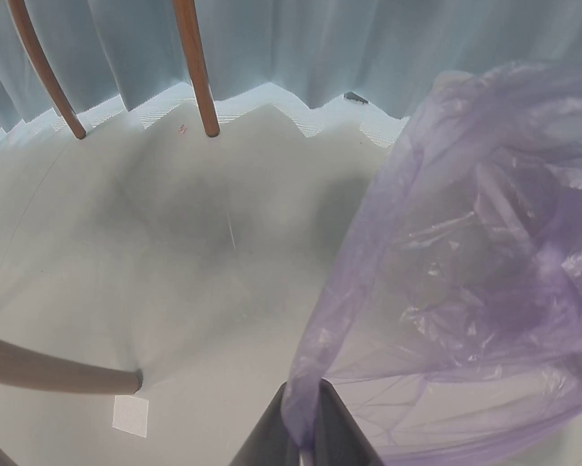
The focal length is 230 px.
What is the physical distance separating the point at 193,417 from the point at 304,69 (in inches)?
21.99

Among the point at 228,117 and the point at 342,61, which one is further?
the point at 228,117

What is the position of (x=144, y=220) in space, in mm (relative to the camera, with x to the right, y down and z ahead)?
(-223, -24, 323)

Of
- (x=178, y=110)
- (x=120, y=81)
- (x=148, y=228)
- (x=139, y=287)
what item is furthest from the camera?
(x=178, y=110)

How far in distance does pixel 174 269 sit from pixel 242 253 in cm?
9.4

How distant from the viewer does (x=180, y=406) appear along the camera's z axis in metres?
0.205

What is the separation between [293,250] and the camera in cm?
31.7

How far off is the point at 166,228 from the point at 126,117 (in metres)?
0.356

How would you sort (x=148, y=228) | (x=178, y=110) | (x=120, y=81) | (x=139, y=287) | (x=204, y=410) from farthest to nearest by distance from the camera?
1. (x=178, y=110)
2. (x=120, y=81)
3. (x=148, y=228)
4. (x=139, y=287)
5. (x=204, y=410)

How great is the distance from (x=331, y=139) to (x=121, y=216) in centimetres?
39.5

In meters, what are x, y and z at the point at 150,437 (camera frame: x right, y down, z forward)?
(-0.166, 0.228, 0.180)

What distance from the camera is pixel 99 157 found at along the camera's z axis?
0.387 meters

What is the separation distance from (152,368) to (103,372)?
0.255 feet

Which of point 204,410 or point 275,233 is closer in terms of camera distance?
point 204,410

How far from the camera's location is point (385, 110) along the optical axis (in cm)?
45.0

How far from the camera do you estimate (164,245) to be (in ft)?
1.002

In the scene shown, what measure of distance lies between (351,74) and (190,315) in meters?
0.535

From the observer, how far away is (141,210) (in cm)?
33.2

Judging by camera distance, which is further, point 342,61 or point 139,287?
point 342,61

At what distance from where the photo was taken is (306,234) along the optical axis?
331 millimetres

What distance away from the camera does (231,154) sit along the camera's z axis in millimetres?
403

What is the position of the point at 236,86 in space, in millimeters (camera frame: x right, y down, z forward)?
(-115, -308, 446)

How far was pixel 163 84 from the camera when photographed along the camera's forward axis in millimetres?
448
